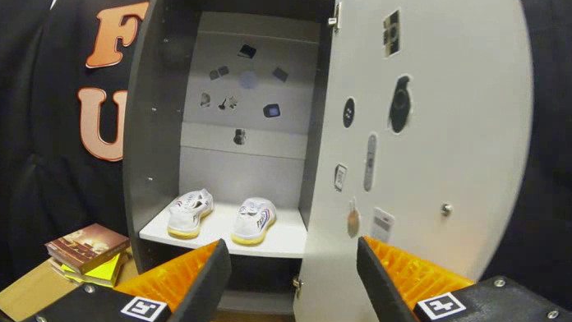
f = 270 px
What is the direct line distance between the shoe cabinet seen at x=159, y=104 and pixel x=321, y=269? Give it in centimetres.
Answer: 47.7
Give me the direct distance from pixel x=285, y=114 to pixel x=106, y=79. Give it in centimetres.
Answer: 66.5
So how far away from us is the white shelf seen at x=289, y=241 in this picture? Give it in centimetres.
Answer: 55.3
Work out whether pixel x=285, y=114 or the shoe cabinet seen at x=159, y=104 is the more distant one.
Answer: pixel x=285, y=114
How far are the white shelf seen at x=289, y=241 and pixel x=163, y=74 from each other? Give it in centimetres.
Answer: 48.5
